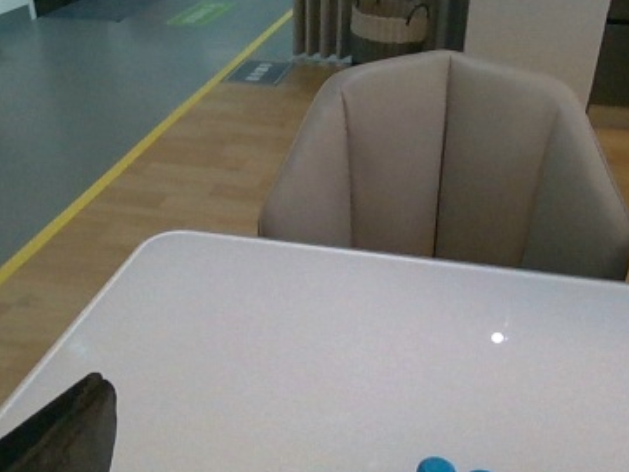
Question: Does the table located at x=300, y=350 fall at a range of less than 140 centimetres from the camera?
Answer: Yes.

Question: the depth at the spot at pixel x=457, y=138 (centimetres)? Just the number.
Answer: 85.0

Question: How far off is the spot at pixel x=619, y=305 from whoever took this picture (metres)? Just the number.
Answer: 0.756

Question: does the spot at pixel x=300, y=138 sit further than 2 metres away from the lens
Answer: No.

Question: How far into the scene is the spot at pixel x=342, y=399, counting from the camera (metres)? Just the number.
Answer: 0.611

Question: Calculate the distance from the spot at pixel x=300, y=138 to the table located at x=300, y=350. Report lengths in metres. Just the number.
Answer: 0.307

